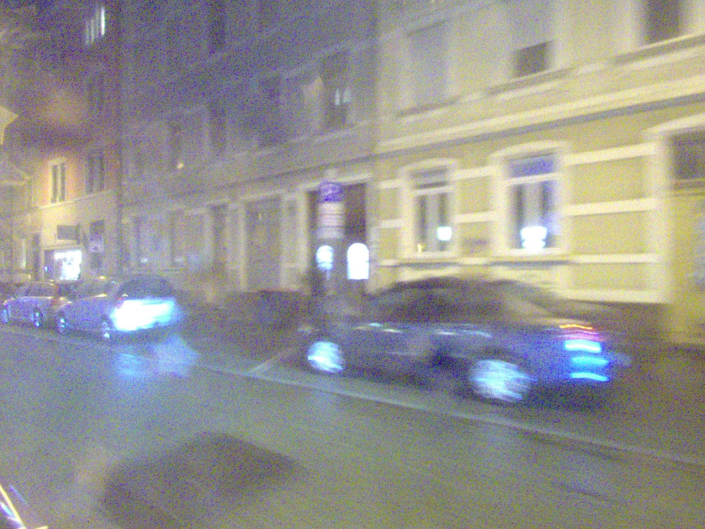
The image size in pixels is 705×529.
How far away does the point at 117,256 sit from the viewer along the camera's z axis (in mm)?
19942

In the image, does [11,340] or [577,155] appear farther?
[11,340]

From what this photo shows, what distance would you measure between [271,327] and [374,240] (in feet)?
13.0

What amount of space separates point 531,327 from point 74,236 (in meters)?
22.6

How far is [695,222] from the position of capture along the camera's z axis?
7797 millimetres

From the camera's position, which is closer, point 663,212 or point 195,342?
point 663,212

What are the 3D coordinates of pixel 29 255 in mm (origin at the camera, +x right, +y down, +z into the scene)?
(-18397, -505, 26599)

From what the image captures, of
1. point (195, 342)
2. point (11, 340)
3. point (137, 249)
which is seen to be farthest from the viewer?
point (137, 249)

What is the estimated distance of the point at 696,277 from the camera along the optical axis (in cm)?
776

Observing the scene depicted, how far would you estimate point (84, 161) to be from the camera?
72.2 ft

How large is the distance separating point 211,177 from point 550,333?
13.6m

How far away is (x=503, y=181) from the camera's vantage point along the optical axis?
9.74m

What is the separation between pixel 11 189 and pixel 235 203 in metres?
21.8

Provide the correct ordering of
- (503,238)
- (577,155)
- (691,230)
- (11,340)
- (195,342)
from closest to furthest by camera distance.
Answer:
1. (691,230)
2. (577,155)
3. (503,238)
4. (195,342)
5. (11,340)

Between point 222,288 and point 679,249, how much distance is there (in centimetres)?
1310

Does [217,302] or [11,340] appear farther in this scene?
[217,302]

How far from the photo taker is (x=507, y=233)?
9781 millimetres

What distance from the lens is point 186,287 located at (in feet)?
55.1

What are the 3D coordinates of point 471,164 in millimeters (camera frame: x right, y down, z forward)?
(2636, -2159, 10071)

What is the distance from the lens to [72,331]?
12061mm

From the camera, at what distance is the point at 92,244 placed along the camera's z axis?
19513mm

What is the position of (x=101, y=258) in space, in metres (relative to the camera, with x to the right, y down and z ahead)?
(-10.66, -0.24, 19.74)

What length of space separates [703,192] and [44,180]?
29.1 metres
